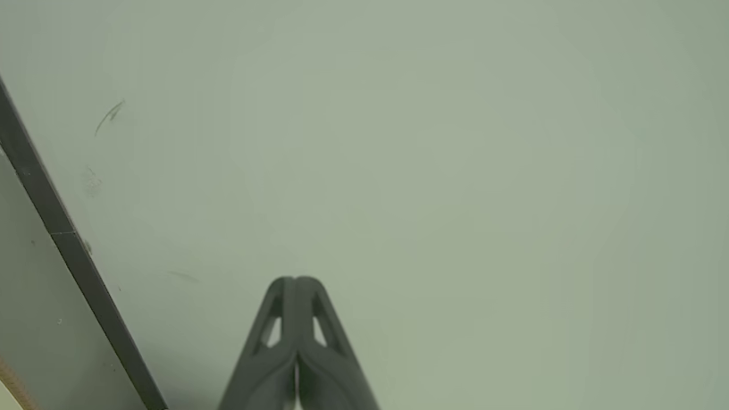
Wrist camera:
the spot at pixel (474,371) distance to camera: 71.0 centimetres
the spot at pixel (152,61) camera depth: 48.3 centimetres
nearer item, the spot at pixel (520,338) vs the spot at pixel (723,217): the spot at pixel (723,217)
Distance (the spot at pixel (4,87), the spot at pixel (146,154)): 19.3 centimetres
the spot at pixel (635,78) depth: 48.7 centimetres
